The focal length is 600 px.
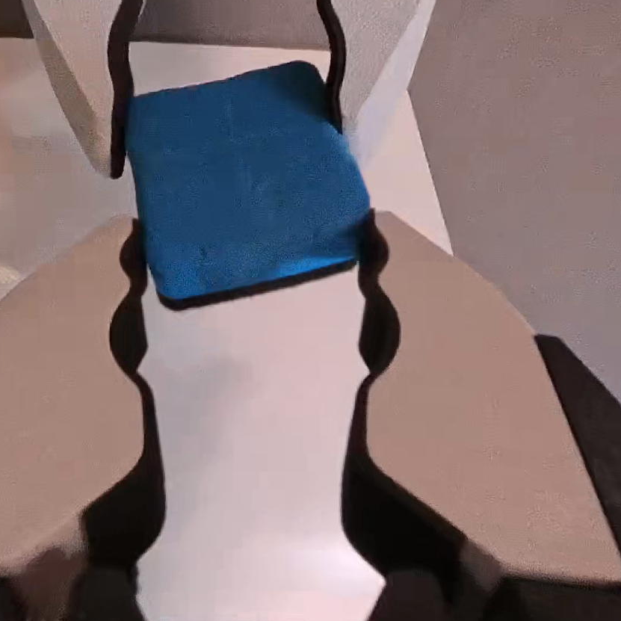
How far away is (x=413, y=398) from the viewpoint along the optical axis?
0.277 ft

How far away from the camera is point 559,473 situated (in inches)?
3.01

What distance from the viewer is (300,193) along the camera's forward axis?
0.13 metres

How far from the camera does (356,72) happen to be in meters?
0.13
